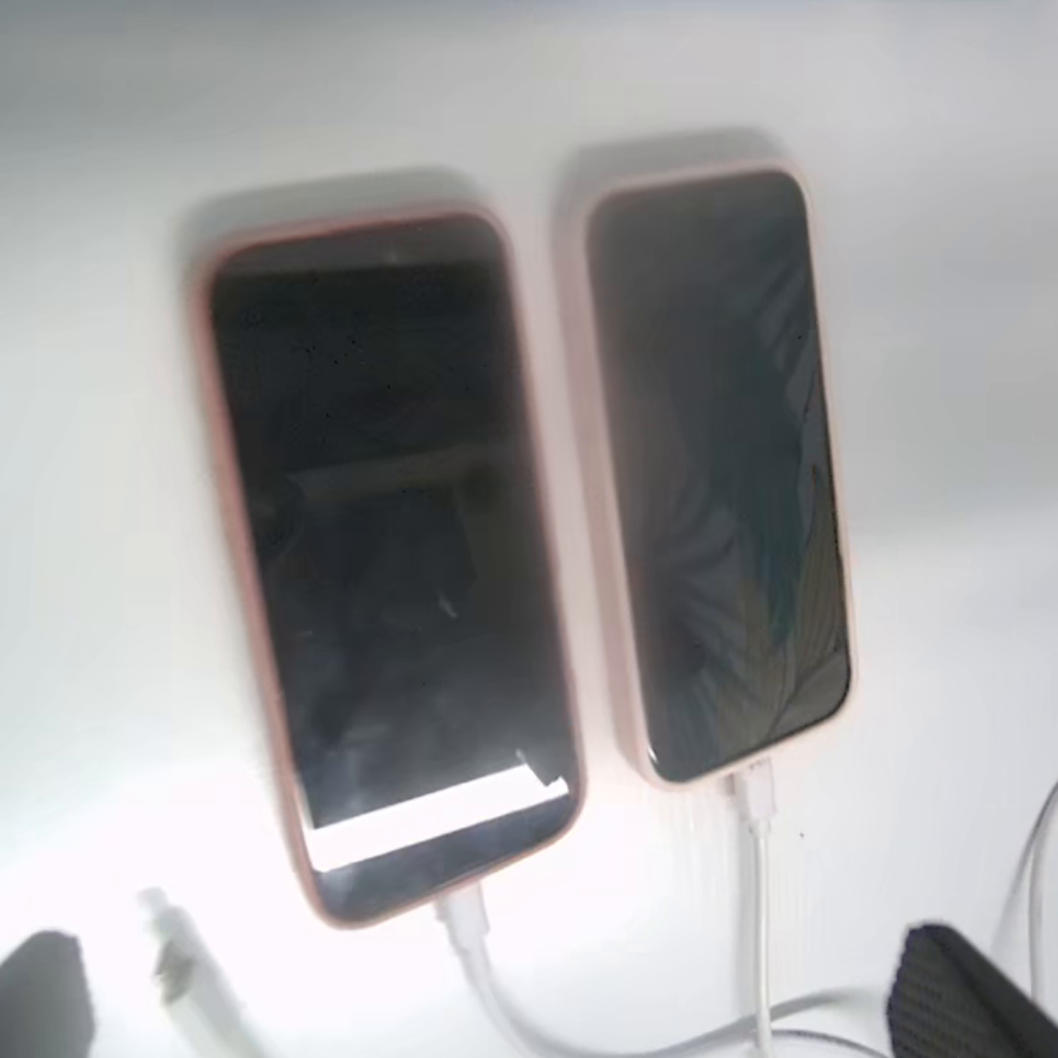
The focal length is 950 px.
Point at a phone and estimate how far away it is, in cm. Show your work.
Pixel: (361, 321)
Edges: (342, 225), (443, 889)
Size in pixels = √((443 − 342)² + (889 − 225)²) = 672 px
Actual size ≈ 14.8 cm
Distance = focal length × actual size / size in pixels = 950 × 14.8 / 672 = 20.9 cm
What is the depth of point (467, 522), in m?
0.224
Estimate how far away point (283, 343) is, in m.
0.205
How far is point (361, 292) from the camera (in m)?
0.211
